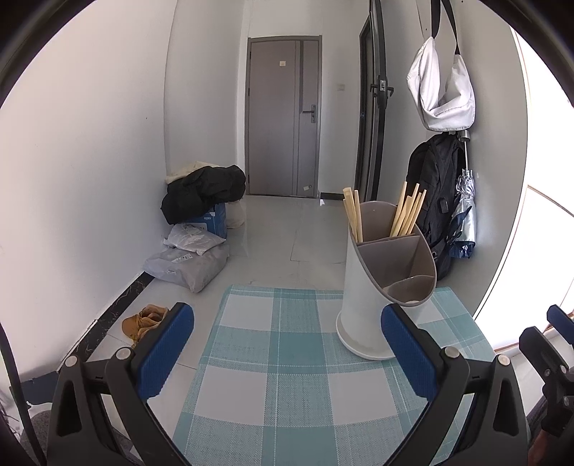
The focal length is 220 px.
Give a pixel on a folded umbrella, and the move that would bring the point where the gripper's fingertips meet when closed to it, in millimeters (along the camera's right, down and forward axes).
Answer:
(465,215), offset (425, -103, 265)

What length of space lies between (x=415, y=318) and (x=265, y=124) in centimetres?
249.5

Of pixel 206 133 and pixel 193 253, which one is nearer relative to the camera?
pixel 193 253

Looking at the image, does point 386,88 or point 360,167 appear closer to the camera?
point 386,88

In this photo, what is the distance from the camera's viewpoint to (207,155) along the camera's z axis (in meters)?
1.61

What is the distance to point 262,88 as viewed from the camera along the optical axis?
6.628ft

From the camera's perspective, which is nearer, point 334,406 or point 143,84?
point 334,406

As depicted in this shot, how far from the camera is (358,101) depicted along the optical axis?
6.359ft

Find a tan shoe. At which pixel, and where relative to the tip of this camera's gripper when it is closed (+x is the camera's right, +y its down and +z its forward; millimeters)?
(144, 321), offset (-520, 248, 523)

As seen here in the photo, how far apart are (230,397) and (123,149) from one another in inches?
40.85

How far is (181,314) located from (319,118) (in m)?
2.49

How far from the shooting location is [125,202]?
808mm

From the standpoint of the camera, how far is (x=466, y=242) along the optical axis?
0.40 meters

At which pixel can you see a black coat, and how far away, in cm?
(203, 192), 105.4 cm

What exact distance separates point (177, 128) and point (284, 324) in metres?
1.35

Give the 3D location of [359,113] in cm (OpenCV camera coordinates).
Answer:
(78.4, -140.2, 198.5)

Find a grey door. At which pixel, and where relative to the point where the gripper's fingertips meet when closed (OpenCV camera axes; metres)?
(283, 118), offset (-0.025, -1.419, 2.033)

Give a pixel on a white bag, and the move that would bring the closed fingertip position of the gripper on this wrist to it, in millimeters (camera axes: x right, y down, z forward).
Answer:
(443, 93), offset (426, -442, 245)

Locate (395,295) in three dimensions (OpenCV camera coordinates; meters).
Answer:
(0.114, 0.054, 0.208)

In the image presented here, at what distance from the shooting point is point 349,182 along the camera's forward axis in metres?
2.40

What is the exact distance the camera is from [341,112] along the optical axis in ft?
6.68

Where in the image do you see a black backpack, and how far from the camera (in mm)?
(432, 194), 443 mm

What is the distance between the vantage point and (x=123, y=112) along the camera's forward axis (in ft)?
2.14
